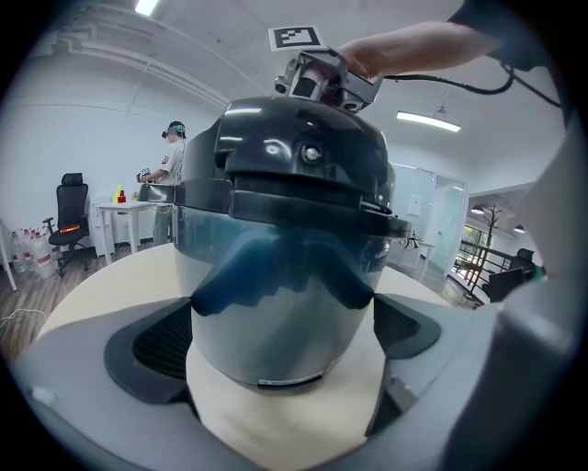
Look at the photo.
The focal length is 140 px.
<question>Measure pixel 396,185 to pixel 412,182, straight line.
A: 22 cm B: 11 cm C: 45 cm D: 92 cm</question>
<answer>C</answer>
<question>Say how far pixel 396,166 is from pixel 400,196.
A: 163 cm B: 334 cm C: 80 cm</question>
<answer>C</answer>
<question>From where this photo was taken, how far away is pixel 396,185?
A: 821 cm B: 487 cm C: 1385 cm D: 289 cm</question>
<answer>D</answer>
